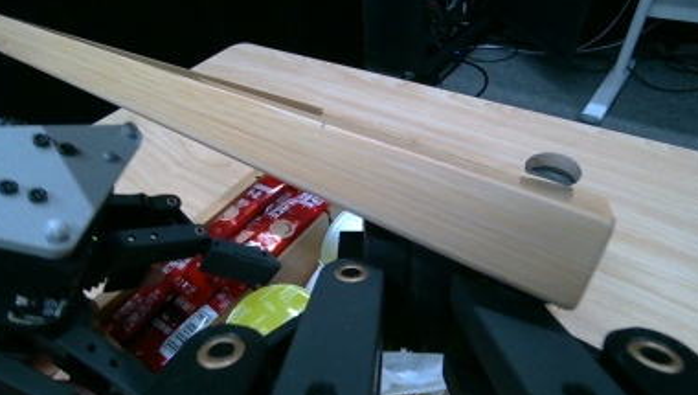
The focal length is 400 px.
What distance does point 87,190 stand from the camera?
138 millimetres

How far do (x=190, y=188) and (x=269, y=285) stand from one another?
0.227 meters

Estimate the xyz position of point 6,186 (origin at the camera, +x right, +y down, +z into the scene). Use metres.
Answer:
(-0.104, -0.003, 0.124)

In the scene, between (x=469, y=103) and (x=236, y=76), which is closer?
(x=469, y=103)

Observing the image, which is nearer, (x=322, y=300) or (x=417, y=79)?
(x=322, y=300)

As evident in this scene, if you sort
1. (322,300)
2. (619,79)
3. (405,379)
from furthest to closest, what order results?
(619,79) → (405,379) → (322,300)

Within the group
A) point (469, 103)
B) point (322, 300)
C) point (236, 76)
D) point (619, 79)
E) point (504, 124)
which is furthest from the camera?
point (619, 79)

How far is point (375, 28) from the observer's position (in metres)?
1.621

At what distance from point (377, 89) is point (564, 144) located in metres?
0.235

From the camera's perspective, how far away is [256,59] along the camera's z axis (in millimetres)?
631

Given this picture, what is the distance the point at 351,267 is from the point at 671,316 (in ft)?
0.955

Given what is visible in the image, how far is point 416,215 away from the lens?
6.6 centimetres

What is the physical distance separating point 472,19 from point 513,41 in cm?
23.8

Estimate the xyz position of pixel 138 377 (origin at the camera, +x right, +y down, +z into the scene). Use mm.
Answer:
(-79, 68, 152)

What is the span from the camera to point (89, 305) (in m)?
0.164

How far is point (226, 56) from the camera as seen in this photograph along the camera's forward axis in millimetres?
658

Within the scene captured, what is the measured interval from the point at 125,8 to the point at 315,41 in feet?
2.170

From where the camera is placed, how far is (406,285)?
0.263 feet

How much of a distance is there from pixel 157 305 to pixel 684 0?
5.928 feet

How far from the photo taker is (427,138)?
430 millimetres

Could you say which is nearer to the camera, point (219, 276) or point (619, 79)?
point (219, 276)

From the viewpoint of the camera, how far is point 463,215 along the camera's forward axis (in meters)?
0.062

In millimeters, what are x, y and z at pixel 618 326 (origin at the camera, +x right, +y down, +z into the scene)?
(180, 86, 259)
